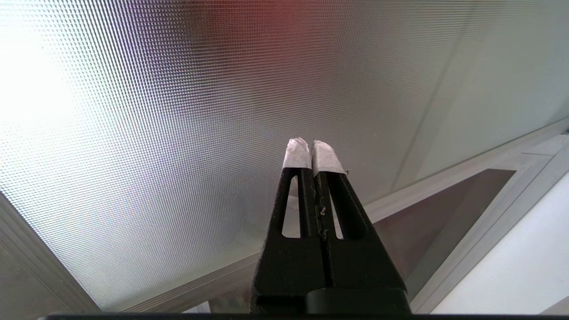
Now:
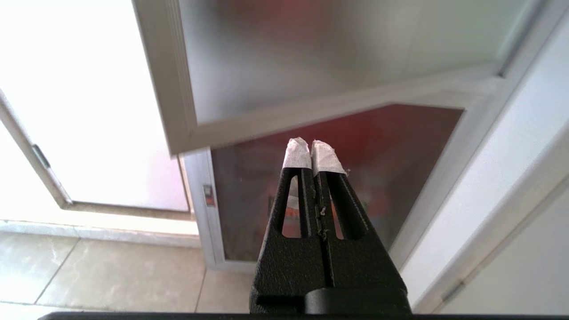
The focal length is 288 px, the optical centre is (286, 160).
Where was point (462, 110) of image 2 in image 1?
[514, 171]
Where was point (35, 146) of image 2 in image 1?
out of view
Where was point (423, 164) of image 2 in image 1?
[455, 230]
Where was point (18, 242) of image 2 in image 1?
out of view
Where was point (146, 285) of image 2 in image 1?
out of view
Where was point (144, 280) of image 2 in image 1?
out of view
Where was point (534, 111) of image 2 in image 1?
out of view
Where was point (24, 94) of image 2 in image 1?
out of view
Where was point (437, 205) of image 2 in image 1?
[467, 271]
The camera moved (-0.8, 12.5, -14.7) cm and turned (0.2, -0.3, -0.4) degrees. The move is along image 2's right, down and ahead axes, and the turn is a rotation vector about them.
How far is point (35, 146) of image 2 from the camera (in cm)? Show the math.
Same point in image 1: out of view, so can't triangulate
Depth by eye ≈ 101.8 cm
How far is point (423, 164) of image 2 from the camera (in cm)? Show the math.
Same point in image 1: (455, 230)
Lens distortion: small
With the camera's turn undone = (455, 230) rotated by (-0.2, 0.3, 0.4) degrees = (457, 232)
Shift in y = 232 − 164 = 68 px
Pixels from centre = 232 − 160 = 72 px
Depth = (focal length × move down − pixels from centre × move ahead) / shift = (288 × 12.5 − 72 × (-14.7)) / 68 = (3600 − (-1058.4)) / 68 = 4658.4 / 68 = 68.5 cm
